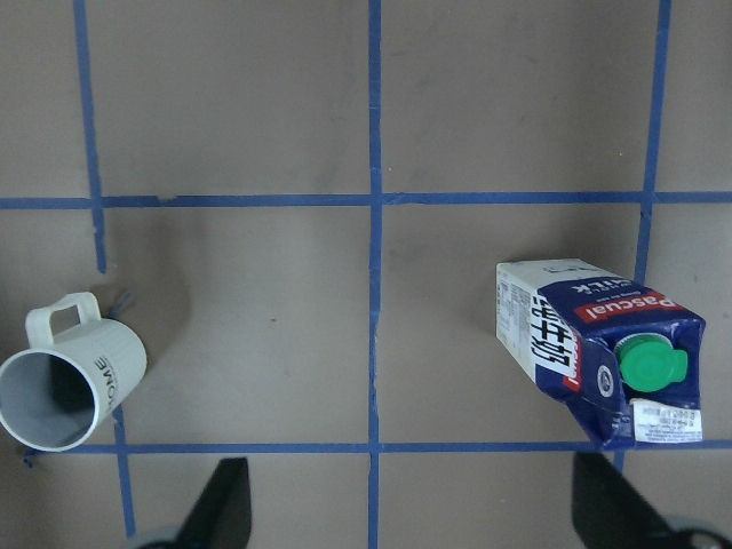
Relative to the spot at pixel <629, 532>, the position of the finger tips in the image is higher.
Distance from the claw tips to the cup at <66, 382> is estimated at 17 inches.
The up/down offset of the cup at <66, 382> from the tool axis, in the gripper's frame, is 3 inches down.
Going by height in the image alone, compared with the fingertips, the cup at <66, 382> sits higher.
